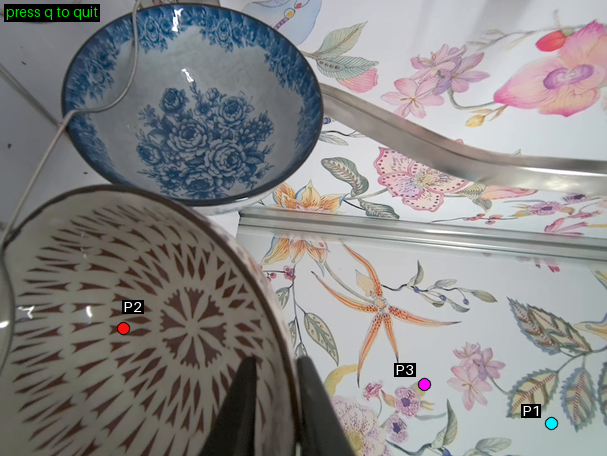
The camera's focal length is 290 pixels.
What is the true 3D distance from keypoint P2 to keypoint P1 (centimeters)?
about 60.9 centimetres
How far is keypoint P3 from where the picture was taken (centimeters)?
about 49.3 centimetres
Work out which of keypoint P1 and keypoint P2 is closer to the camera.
keypoint P2
